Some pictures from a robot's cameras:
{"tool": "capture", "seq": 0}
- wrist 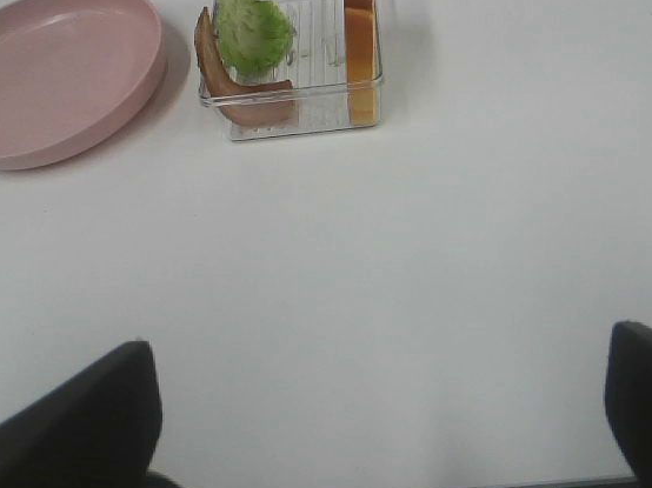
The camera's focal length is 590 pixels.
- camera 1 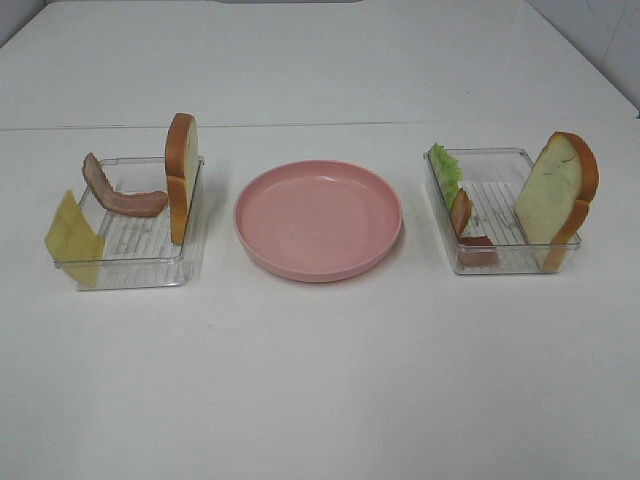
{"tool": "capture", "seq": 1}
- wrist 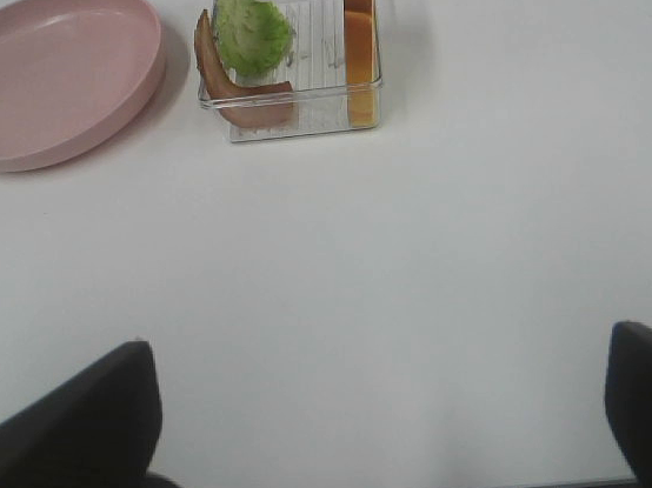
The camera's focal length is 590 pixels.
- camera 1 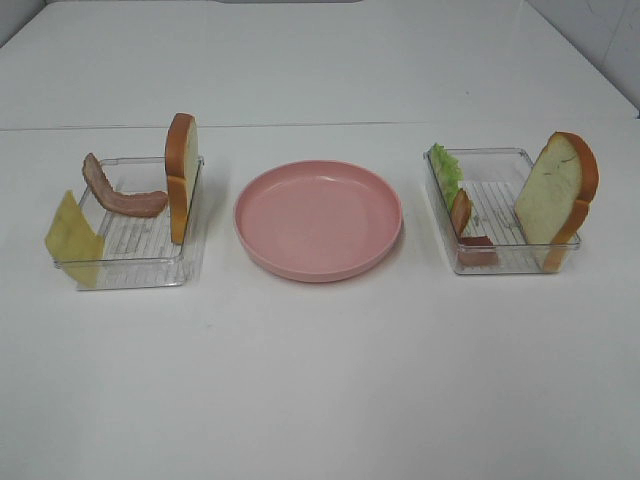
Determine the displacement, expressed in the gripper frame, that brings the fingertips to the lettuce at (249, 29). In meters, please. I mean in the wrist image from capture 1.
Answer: Left: 0.092 m, up: 0.045 m, forward: 0.408 m.
